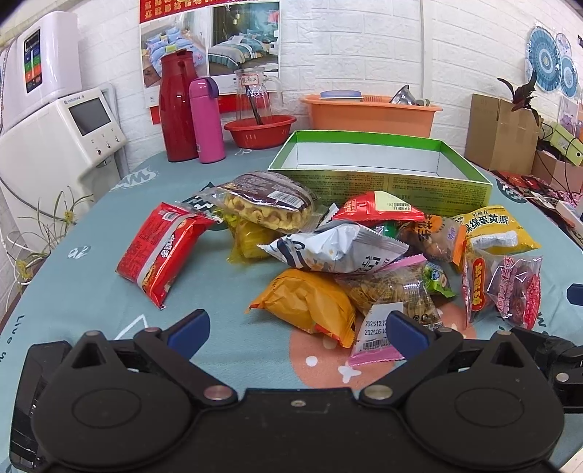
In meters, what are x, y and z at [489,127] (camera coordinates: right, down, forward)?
(0.614, -0.393, 0.648)

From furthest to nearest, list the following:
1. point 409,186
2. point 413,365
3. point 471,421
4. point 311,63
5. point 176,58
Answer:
point 311,63
point 176,58
point 409,186
point 413,365
point 471,421

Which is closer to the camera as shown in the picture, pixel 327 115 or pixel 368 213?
pixel 368 213

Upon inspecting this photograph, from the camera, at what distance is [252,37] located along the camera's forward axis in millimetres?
548

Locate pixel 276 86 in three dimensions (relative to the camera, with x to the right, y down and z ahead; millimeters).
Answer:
(-58, -416, 604)

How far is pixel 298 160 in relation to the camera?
0.490 meters

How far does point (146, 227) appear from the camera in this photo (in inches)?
10.49

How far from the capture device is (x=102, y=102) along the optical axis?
0.552 m

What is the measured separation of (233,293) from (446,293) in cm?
18.9

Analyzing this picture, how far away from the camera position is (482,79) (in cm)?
64.1

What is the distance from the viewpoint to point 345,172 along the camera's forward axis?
284 millimetres

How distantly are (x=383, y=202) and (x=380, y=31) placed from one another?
0.691 metres

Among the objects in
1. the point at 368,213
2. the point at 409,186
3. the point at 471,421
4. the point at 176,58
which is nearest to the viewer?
the point at 471,421

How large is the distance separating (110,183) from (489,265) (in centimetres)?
89.6

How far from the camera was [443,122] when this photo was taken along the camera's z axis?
74.8 centimetres

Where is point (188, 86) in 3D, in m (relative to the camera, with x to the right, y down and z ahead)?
(-0.265, -0.390, 0.525)

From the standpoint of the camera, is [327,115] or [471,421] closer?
[471,421]

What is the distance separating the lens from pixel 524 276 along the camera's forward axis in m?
0.176

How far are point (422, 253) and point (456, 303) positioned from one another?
0.057 meters

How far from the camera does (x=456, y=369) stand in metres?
0.079

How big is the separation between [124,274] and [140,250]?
3.3 centimetres

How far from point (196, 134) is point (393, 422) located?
613mm

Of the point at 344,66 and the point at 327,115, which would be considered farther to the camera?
the point at 344,66
